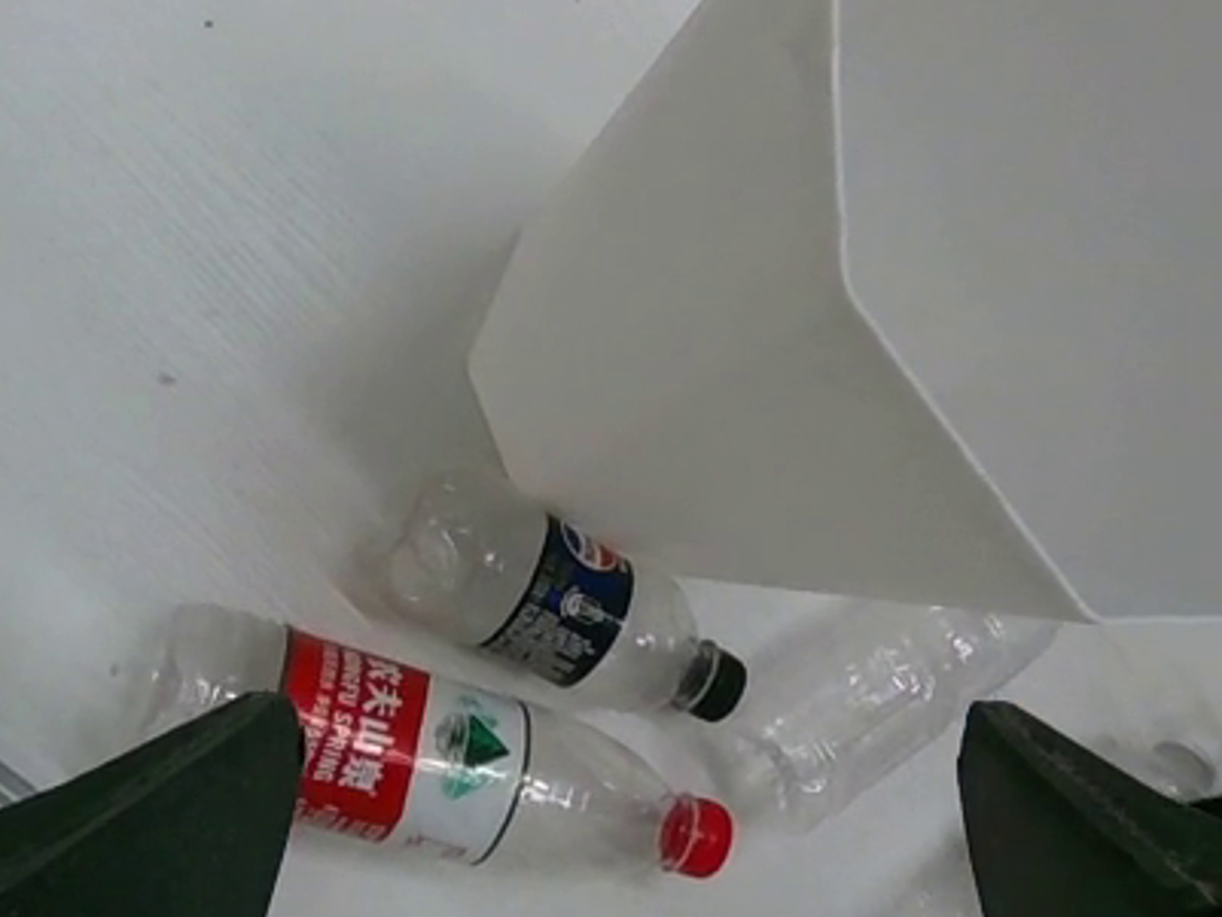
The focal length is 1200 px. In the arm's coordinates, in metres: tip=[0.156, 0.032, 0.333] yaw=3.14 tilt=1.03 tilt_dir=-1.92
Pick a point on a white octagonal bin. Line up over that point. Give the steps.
White octagonal bin: pixel (720, 367)
Going straight down, the gripper lands at: (219, 680)
Error right in the image ≈ 0.071 m
Error up in the image ≈ 0.074 m
Image right, in the arm's axes = (cos(yaw), sin(yaw)) = (cos(3.14), sin(3.14)) = (-1.000, 0.002)
Image up, in the arm's axes = (-sin(yaw), cos(yaw)) = (-0.002, -1.000)
Move = error right × image right + error up × image up = 0.071 × (-1.000, 0.002) + 0.074 × (-0.002, -1.000) = (-0.071, -0.074) m
Target = tip + move = (0.156, 0.032) + (-0.071, -0.074) = (0.085, -0.042) m
Distance to move = √((-0.071)² + (-0.074)²) = 0.103 m
Lined up to begin with (within 0.02 m)? 0.103 ≥ 0.02, so no
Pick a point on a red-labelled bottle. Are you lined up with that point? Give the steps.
Red-labelled bottle: pixel (431, 778)
Going straight down, the gripper lands at: (219, 680)
Error right in the image ≈ 0.059 m
Error up in the image ≈ -0.032 m
Image right, in the arm's axes = (cos(yaw), sin(yaw)) = (cos(3.14), sin(3.14)) = (-1.000, 0.002)
Image up, in the arm's axes = (-sin(yaw), cos(yaw)) = (-0.002, -1.000)
Move = error right × image right + error up × image up = 0.059 × (-1.000, 0.002) + (-0.032) × (-0.002, -1.000) = (-0.059, 0.032) m
Target = tip + move = (0.156, 0.032) + (-0.059, 0.032) = (0.097, 0.064) m
Distance to move = √((-0.059)² + 0.032²) = 0.067 m
Lined up (within 0.02 m)? 0.067 ≥ 0.02, so no
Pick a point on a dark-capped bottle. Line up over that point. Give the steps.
Dark-capped bottle: pixel (543, 595)
Going straight down, the gripper lands at: (219, 680)
Error right in the image ≈ 0.101 m
Error up in the image ≈ 0.031 m
Image right, in the arm's axes = (cos(yaw), sin(yaw)) = (cos(3.14), sin(3.14)) = (-1.000, 0.002)
Image up, in the arm's axes = (-sin(yaw), cos(yaw)) = (-0.002, -1.000)
Move = error right × image right + error up × image up = 0.101 × (-1.000, 0.002) + 0.031 × (-0.002, -1.000) = (-0.101, -0.031) m
Target = tip + move = (0.156, 0.032) + (-0.101, -0.031) = (0.055, 0.001) m
Distance to move = √((-0.101)² + (-0.031)²) = 0.106 m
Lined up to begin with (within 0.02 m)? 0.106 ≥ 0.02, so no
